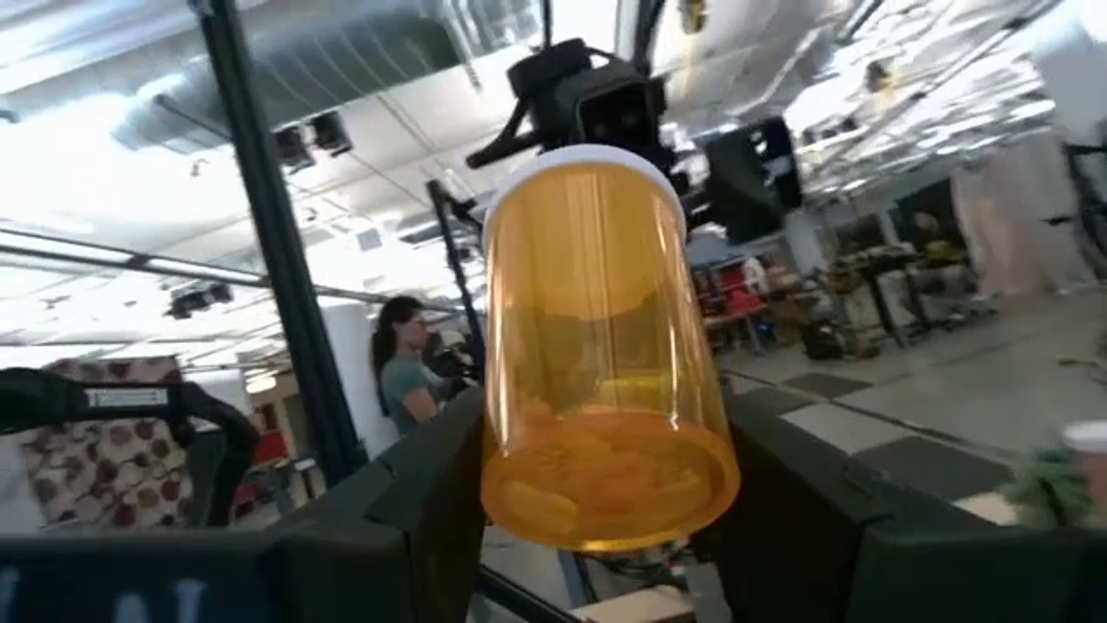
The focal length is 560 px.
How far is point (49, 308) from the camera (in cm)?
376.4
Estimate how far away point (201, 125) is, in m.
2.258
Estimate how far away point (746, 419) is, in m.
0.089
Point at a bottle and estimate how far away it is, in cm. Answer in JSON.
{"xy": [602, 346], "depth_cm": 9.0}
